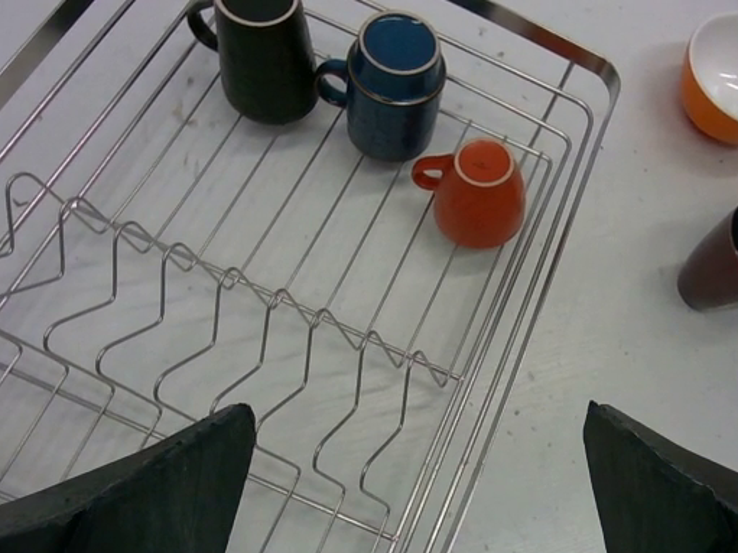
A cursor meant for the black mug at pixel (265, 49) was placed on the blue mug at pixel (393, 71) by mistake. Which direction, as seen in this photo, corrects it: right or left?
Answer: Left
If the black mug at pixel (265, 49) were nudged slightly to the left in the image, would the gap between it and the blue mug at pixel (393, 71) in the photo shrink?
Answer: No
